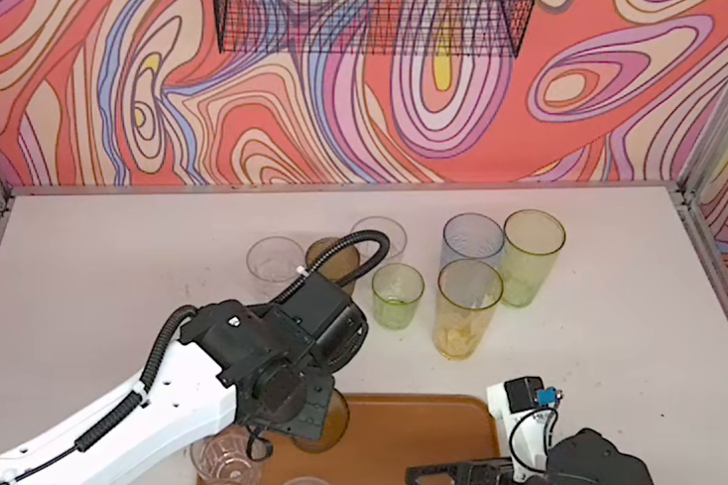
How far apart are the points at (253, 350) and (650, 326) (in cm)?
74.7
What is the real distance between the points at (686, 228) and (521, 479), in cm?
74.1
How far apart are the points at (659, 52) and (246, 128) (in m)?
0.641
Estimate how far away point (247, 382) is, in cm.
52.3
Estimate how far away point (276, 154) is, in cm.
122.4
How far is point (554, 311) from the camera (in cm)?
107.3
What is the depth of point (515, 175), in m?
1.265
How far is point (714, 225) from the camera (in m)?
1.230
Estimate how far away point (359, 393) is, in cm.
99.5
